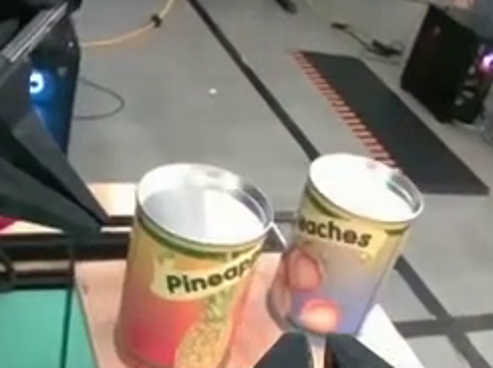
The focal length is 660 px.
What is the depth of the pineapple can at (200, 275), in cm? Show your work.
True span ~ 6.1 cm
Endpoints: (130, 251), (245, 291)
Span in the image = sqrt((245 - 130)**2 + (291 - 251)**2) = 122 px
Distance = focal length * true span / span in the image = 660 * 6.1 / 122 = 33.0 cm
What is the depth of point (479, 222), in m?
2.638
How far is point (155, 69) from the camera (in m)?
3.104
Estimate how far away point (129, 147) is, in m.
2.473
